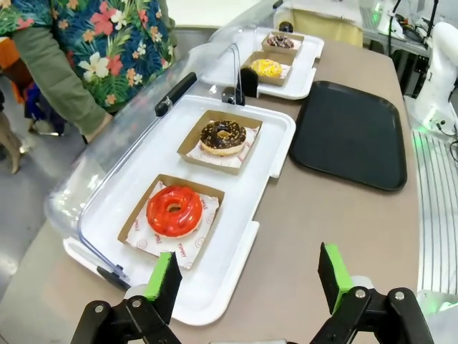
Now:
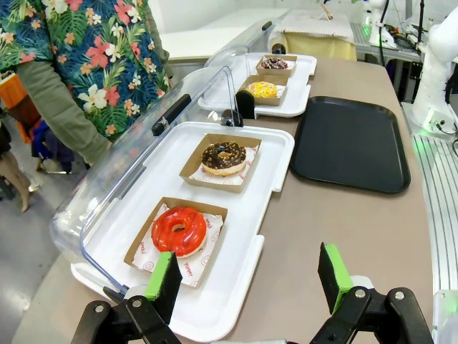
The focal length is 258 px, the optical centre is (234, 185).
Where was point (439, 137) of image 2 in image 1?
[437, 137]
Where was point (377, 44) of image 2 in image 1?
[385, 32]
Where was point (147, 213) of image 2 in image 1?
[142, 190]
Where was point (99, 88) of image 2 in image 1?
[101, 56]
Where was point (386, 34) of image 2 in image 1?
[395, 23]
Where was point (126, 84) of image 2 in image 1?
[130, 52]
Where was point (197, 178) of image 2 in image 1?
[195, 156]
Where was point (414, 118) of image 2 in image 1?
[415, 114]
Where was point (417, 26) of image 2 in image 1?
[428, 20]
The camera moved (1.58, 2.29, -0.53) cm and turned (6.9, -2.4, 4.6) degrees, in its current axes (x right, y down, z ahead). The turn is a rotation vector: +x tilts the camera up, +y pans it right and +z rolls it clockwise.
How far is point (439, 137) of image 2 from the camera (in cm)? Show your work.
Match in image 1: (437, 137)
Lens distortion: too large to triangulate
Depth ≈ 74.2 cm
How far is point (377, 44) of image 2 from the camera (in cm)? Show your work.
Match in image 1: (385, 32)
Lens distortion: too large to triangulate
Depth ≈ 156.6 cm
